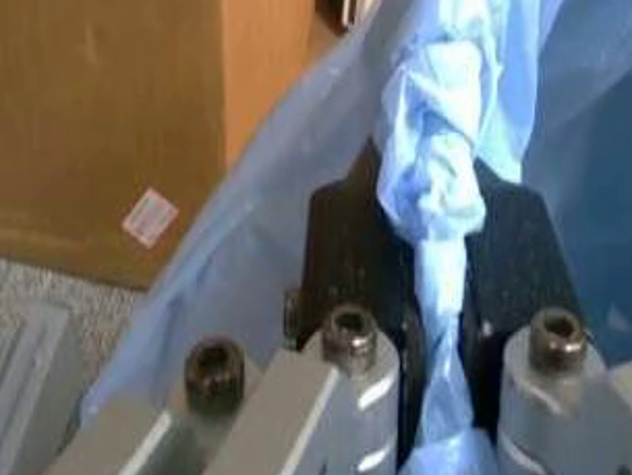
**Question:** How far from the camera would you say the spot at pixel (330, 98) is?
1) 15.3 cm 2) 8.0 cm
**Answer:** 1) 15.3 cm

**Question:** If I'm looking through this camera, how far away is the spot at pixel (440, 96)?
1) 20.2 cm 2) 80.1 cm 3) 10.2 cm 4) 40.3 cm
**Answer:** 3) 10.2 cm

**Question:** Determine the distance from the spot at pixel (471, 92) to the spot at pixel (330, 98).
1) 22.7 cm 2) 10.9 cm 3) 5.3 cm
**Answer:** 3) 5.3 cm

